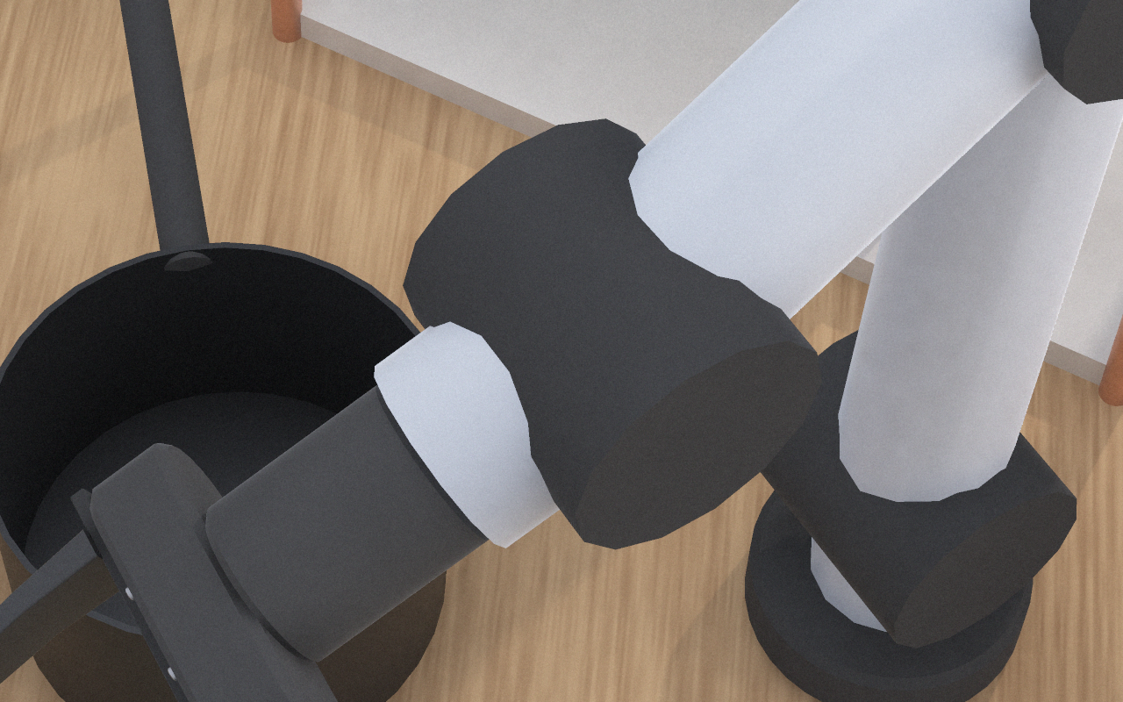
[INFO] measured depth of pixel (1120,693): 5 feet
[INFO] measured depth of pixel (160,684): 4 feet
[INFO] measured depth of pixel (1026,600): 5 feet
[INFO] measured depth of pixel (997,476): 4 feet
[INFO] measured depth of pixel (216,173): 5 feet
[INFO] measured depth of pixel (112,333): 5 feet
